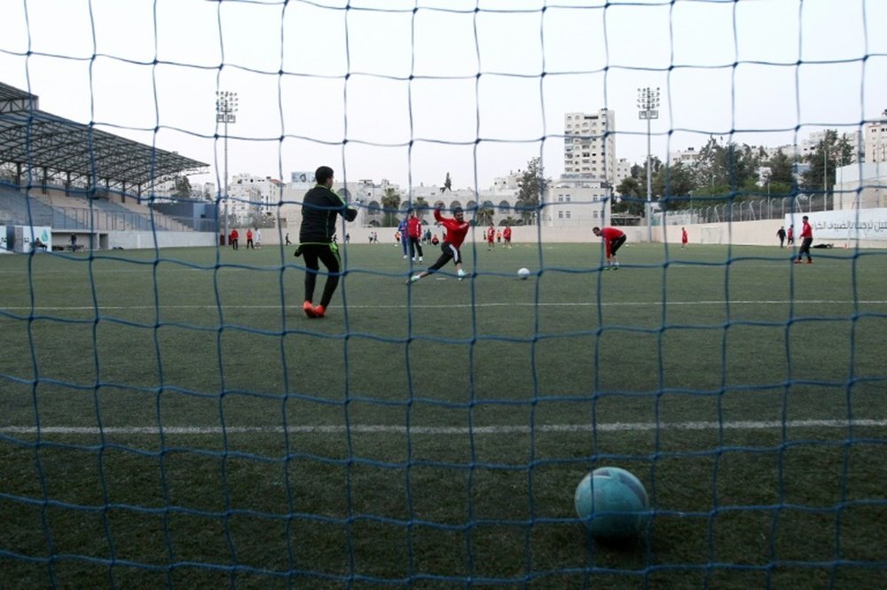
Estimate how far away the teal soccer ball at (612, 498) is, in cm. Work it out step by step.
Opposite edges: (573, 503), (649, 503)
Real span ≈ 28.8 cm
Span in the image = 649 - 573 = 76 px
Focal length ≈ 700 px
Distance from the camera = focal length × real span / span in the image = 700 × 28.8 / 76 = 265.3 cm
